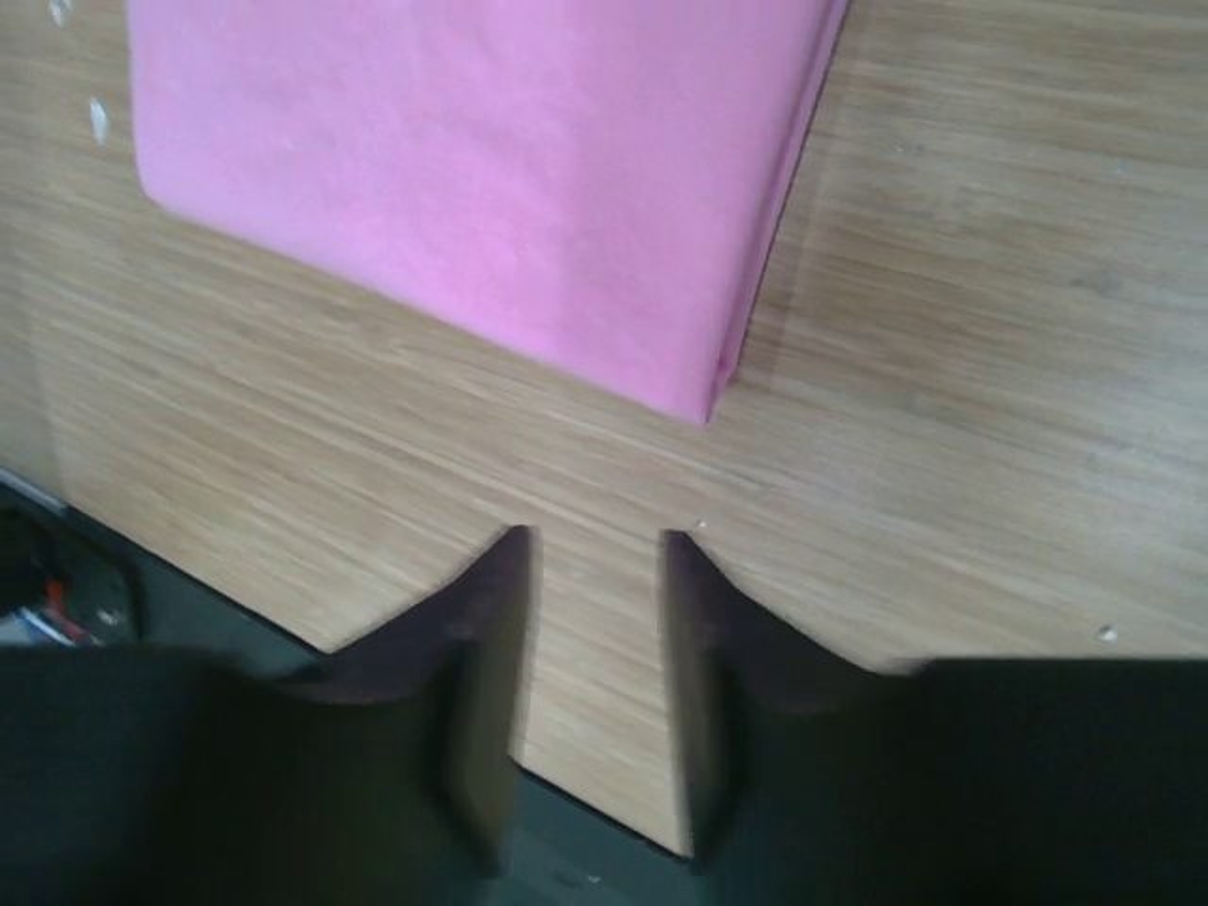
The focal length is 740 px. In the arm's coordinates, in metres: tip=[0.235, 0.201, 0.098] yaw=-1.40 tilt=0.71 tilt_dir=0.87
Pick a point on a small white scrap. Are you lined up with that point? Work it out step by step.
Small white scrap: pixel (95, 104)
Where the gripper would land if lowered vertically: (733, 429)
Error right in the image: about -0.281 m
Error up in the image: about 0.097 m
Image right, in the arm's axes = (cos(yaw), sin(yaw)) = (cos(-1.40), sin(-1.40)) = (0.170, -0.985)
Image up, in the arm's axes = (-sin(yaw), cos(yaw)) = (0.985, 0.170)
Move = error right * image right + error up * image up = -0.281 * (0.170, -0.985) + 0.097 * (0.985, 0.170) = (0.048, 0.293) m
Goal = tip + move = (0.235, 0.201) + (0.048, 0.293) = (0.283, 0.494) m
Length of the move = sqrt(0.048^2 + 0.293^2) = 0.297 m
Lined up (within 0.02 m)? 0.297 >= 0.02, so no
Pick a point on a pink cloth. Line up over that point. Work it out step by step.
Pink cloth: pixel (559, 174)
Where the gripper would land if lowered vertically: (733, 429)
Error right in the image: about -0.049 m
Error up in the image: about 0.070 m
Image right, in the arm's axes = (cos(yaw), sin(yaw)) = (cos(-1.40), sin(-1.40)) = (0.170, -0.985)
Image up, in the arm's axes = (-sin(yaw), cos(yaw)) = (0.985, 0.170)
Move = error right * image right + error up * image up = -0.049 * (0.170, -0.985) + 0.070 * (0.985, 0.170) = (0.061, 0.060) m
Goal = tip + move = (0.235, 0.201) + (0.061, 0.060) = (0.296, 0.261) m
Length of the move = sqrt(0.061^2 + 0.060^2) = 0.086 m
Lined up already (within 0.02 m)? 0.086 >= 0.02, so no
